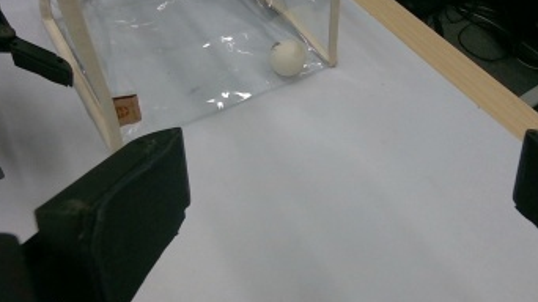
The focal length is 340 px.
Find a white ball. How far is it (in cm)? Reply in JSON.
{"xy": [288, 57], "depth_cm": 35.9}
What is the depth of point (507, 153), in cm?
36.7
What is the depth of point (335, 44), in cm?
39.1
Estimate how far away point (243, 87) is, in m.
0.365
